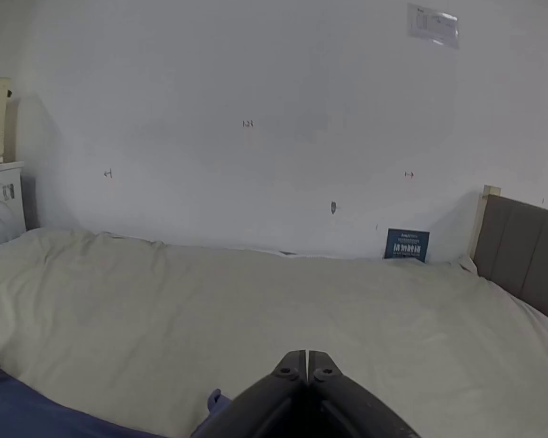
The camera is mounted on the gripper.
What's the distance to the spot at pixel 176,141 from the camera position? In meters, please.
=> Around 0.998 meters
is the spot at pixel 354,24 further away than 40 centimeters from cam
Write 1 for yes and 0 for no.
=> 1
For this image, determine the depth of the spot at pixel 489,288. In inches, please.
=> Around 24.6 inches
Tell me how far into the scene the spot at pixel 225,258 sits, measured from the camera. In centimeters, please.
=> Around 88.0 centimeters
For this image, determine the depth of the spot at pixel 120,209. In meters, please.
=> Around 1.090 meters
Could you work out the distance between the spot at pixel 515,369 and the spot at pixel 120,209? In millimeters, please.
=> Around 1417 millimeters
